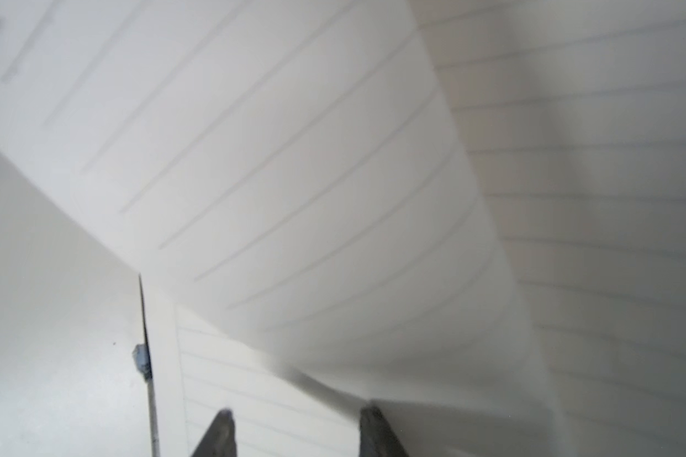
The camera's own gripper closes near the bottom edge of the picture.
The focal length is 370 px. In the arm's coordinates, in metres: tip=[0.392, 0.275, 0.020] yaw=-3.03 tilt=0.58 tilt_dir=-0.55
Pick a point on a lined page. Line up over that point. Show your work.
Lined page: at (636, 28)
Where the gripper would land: (321, 410)
Error right in the picture: about 0.059 m
Error up in the picture: about 0.084 m
Picture right, in the arm's axes = (cos(yaw), sin(yaw)) = (cos(-3.03), sin(-3.03)) = (-0.994, -0.111)
Picture up, in the arm's axes = (-sin(yaw), cos(yaw)) = (0.111, -0.994)
Move = error right * picture right + error up * picture up = 0.059 * (-0.994, -0.111) + 0.084 * (0.111, -0.994) = (-0.049, -0.090) m
New position = tip + move = (0.392, 0.275) + (-0.049, -0.090) = (0.343, 0.185) m
Length of the move = sqrt((-0.049)^2 + (-0.090)^2) = 0.102 m
Lined up before the move (within 0.02 m)? 0.102 >= 0.02, so no
